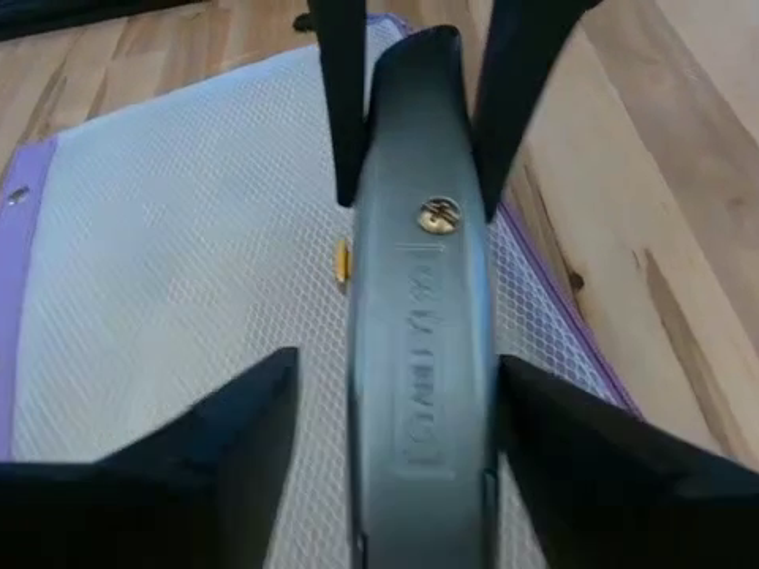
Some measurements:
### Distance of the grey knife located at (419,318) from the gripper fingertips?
2.0 centimeters.

